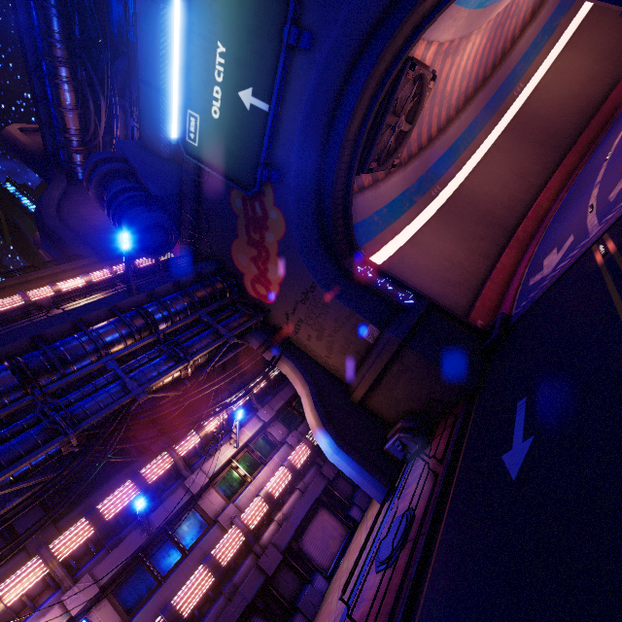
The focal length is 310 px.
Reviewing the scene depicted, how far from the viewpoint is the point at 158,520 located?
13305 millimetres

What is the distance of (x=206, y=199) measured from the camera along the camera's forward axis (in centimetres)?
1814

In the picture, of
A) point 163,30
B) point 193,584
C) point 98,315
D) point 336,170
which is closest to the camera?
point 193,584

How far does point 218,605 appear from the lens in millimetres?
12148

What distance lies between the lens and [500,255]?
2475cm

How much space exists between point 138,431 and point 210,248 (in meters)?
10.8

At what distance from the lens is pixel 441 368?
44.5ft

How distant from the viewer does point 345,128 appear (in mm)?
14648

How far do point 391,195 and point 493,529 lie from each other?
21931 mm

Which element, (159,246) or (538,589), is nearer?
(538,589)

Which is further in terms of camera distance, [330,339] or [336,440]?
[330,339]

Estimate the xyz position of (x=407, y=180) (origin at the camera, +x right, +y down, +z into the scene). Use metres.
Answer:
(7.84, -10.60, 25.22)

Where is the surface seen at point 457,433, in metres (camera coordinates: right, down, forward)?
(5.39, 4.53, 11.45)

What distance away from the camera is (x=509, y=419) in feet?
29.5

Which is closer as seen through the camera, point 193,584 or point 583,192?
point 193,584

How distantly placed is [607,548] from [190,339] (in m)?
16.7

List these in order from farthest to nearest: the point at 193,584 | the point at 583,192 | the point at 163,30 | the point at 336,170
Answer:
the point at 583,192, the point at 163,30, the point at 336,170, the point at 193,584

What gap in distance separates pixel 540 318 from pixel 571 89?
1355 inches

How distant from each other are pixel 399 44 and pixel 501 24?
831 inches

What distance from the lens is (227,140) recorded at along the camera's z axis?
48.4ft

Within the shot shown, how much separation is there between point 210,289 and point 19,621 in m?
14.6

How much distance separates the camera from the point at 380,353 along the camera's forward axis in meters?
15.0

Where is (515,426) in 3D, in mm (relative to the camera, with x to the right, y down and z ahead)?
(5555, 3127, 8445)
